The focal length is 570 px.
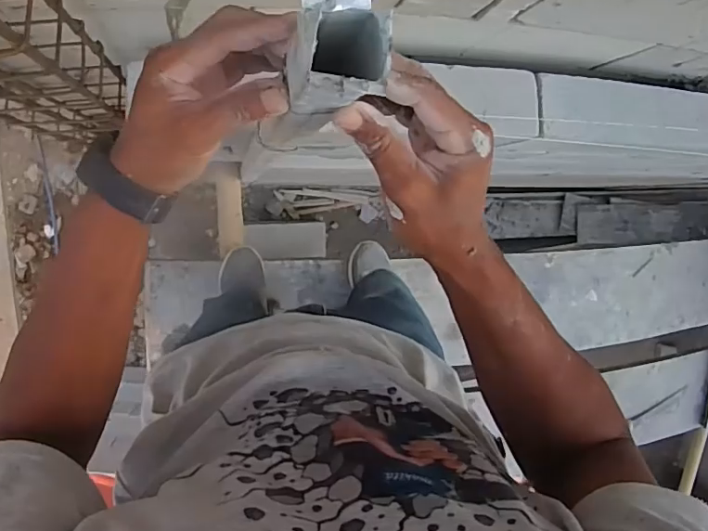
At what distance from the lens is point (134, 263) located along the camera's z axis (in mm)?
374

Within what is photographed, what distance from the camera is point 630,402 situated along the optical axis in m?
1.704

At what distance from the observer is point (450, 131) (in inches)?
12.72

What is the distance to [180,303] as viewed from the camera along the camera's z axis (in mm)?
1351

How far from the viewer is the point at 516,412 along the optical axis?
1.379ft

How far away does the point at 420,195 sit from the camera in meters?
0.337

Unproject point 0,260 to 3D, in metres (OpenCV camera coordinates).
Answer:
(-0.630, 0.010, 0.888)

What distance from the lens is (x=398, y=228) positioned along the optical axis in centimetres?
35.2

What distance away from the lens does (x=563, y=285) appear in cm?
157.2

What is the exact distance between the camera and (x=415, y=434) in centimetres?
41.6
